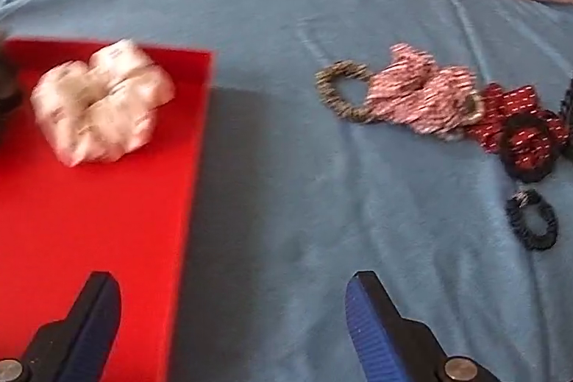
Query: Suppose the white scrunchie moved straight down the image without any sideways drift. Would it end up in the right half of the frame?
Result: no
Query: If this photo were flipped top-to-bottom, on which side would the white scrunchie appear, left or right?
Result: left
